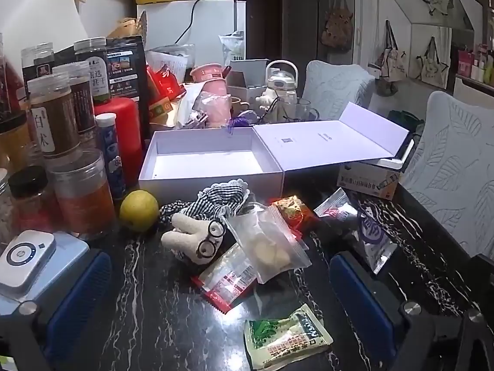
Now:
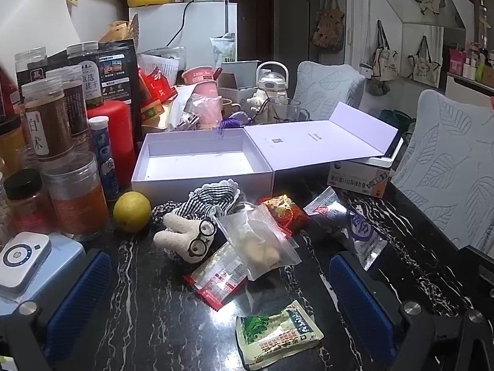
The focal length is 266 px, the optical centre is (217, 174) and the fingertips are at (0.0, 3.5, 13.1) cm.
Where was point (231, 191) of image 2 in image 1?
[241, 192]
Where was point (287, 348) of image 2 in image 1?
[296, 353]
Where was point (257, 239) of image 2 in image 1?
[267, 241]
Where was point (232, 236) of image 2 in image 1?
[241, 237]
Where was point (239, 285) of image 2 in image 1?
[248, 287]
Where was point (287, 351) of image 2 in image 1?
[296, 356]
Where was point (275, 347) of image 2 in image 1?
[284, 352]
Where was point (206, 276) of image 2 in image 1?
[215, 278]
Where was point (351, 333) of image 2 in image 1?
[359, 337]
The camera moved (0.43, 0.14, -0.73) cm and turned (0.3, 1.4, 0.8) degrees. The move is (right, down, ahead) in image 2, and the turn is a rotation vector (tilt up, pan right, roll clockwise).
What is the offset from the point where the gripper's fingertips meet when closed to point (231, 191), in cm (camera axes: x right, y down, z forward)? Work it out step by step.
In image 1: (241, 192)
Lens distortion: small
Corrected for the turn = (241, 192) rotated by (-0.3, -1.4, -0.8) degrees = (235, 193)
Disparity in x = 235 - 231 = 4 px, too small to triangulate
Depth by eye ≈ 36.4 cm
Right of the camera = (x - centre x) × depth / focal length = (231 - 217) × 36.4 / 266 = 1.9 cm
Down from the camera = (y - centre y) × depth / focal length = (191 - 174) × 36.4 / 266 = 2.3 cm
From the fingertips = (right, down, depth) - fingertips = (1.9, 2.3, 36.4) - (0.0, 3.5, 13.1) = (1.9, -1.2, 23.3) cm
Is that point where the fingertips would close? no
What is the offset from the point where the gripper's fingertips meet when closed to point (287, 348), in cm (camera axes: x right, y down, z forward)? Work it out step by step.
In image 1: (296, 353)
Lens distortion: too large to triangulate
Depth by eye ≈ 20.2 cm
Right of the camera ≈ 6.5 cm
Down from the camera ≈ 16.2 cm
From the fingertips = (right, down, depth) - fingertips = (6.5, 16.2, 20.2) - (0.0, 3.5, 13.1) = (6.5, 12.7, 7.1) cm
Is that point where the fingertips would close? no
